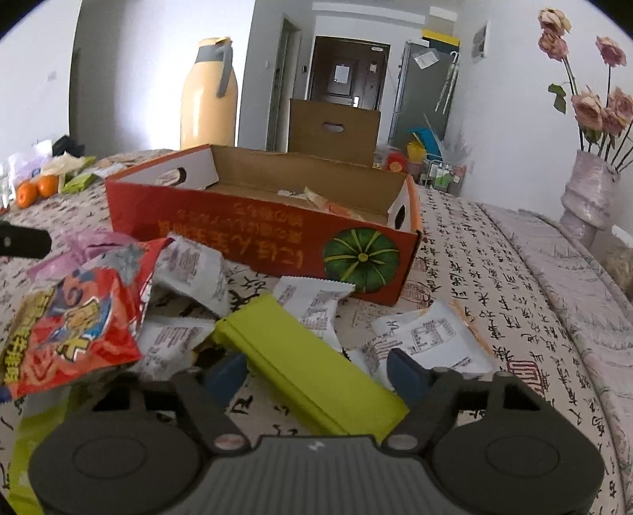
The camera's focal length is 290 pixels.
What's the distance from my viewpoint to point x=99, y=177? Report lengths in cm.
The camera is 47.4 centimeters from point x=99, y=177.
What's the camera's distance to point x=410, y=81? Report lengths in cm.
The depth is 229.5 centimeters.
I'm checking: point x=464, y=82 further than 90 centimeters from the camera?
yep
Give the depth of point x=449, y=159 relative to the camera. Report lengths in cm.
Around 217.9 centimeters.
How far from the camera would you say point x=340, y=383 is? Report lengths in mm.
Somewhere near 131 millimeters.
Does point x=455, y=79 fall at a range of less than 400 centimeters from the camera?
yep
